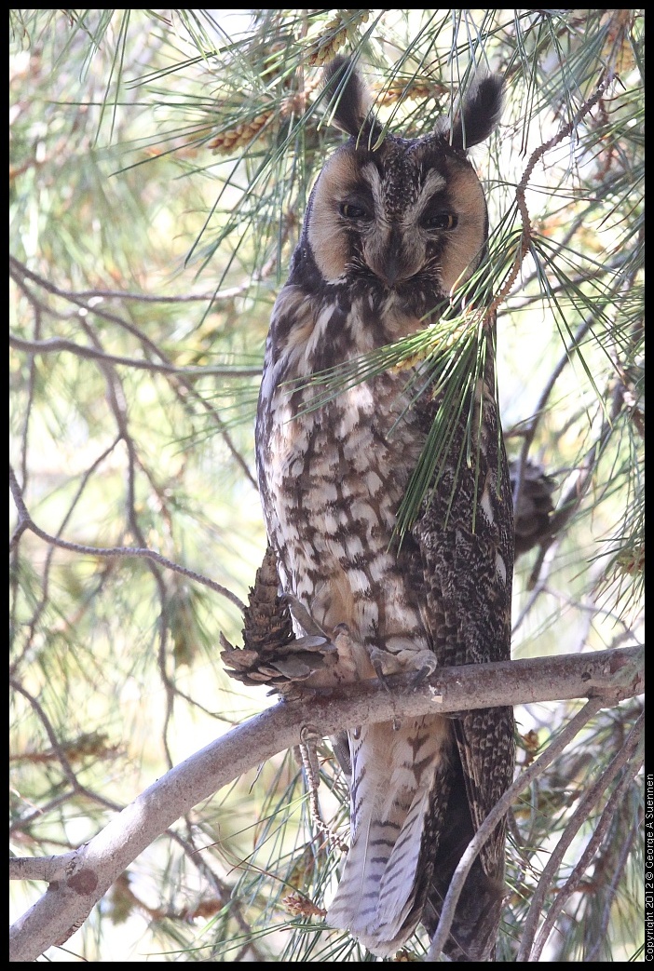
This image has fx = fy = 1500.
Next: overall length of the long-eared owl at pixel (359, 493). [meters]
It comes to about 0.379 m.
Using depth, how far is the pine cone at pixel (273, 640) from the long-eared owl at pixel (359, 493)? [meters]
I'd say 0.097 m.
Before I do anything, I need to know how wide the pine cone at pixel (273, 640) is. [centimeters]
Approximately 3.8 cm.
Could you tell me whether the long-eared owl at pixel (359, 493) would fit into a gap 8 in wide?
Yes.
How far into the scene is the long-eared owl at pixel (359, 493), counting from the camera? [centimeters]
Maybe 61.6 cm.
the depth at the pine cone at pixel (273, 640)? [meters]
The depth is 0.541 m.
